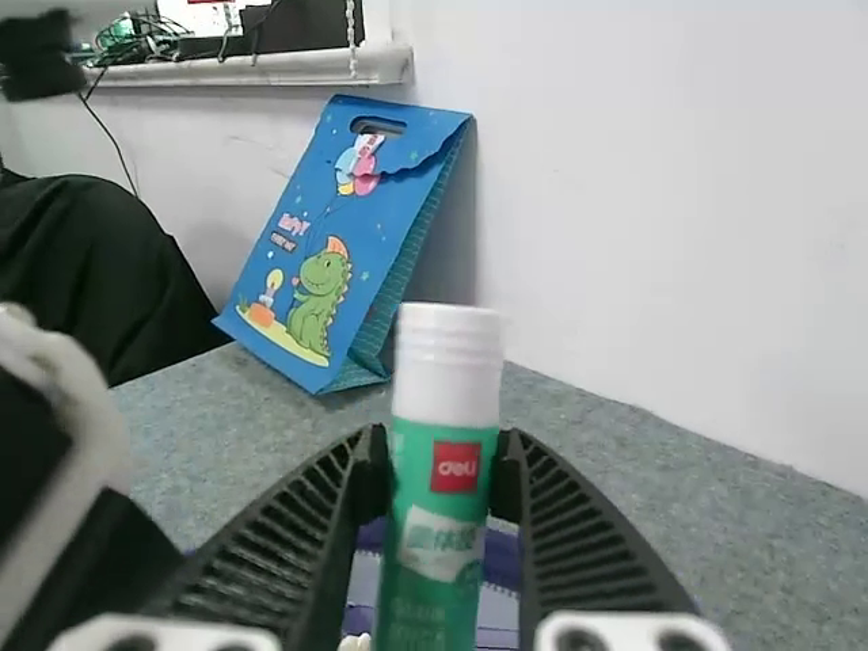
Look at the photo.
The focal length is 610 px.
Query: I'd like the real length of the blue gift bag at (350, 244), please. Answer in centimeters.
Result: 26.2 centimeters
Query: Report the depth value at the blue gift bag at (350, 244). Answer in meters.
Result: 0.525 meters
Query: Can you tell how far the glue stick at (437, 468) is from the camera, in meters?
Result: 0.116 meters
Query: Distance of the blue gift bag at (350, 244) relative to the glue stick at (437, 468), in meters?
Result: 0.428 meters
